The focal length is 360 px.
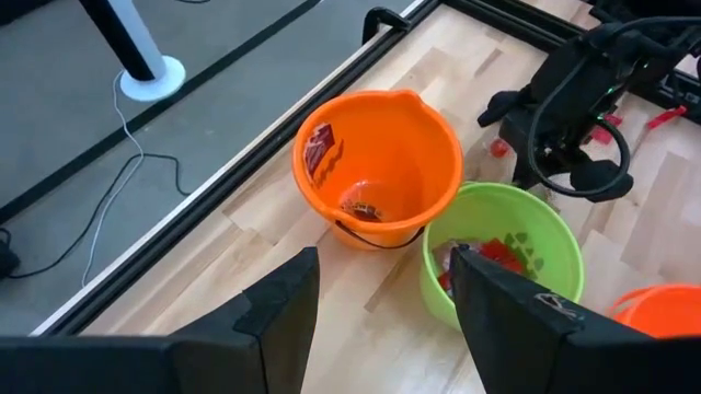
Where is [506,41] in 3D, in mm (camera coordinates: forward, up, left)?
(632, 286, -275)

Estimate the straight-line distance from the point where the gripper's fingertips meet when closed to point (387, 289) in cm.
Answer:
32.5

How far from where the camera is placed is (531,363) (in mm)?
65

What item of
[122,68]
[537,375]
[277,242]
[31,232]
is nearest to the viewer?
[537,375]

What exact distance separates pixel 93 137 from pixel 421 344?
5.769 ft

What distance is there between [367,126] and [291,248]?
0.176 meters

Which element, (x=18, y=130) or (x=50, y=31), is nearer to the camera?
(x=18, y=130)

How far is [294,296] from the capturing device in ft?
0.250

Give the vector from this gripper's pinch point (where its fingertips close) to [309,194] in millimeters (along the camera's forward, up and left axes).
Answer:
(218, 25, 51)

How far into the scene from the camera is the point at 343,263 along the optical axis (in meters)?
0.435

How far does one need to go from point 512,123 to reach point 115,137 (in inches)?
67.62

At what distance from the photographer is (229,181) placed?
1.546 feet

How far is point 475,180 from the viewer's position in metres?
0.496

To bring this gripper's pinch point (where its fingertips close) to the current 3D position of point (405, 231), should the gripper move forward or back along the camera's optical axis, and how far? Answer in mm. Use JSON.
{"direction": "forward", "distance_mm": 210}

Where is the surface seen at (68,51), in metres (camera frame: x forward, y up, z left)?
(1.813, 0.768, 1.474)

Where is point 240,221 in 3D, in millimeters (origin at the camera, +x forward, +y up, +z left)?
(458, -27, 146)

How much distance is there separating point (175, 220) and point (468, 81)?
1.603ft

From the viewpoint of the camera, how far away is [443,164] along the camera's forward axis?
1.231 feet

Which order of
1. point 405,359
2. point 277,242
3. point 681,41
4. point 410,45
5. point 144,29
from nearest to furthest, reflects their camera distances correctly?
point 681,41 < point 405,359 < point 277,242 < point 410,45 < point 144,29

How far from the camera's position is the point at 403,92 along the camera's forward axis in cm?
37.9

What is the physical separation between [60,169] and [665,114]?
6.429 ft

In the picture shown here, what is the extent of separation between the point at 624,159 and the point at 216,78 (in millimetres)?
1770

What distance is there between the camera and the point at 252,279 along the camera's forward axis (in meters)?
0.423

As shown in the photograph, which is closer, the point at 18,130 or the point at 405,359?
the point at 405,359

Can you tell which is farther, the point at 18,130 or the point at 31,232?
the point at 18,130

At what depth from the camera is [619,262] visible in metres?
0.443

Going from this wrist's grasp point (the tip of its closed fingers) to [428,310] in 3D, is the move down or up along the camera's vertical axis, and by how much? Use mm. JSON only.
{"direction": "down", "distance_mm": 108}
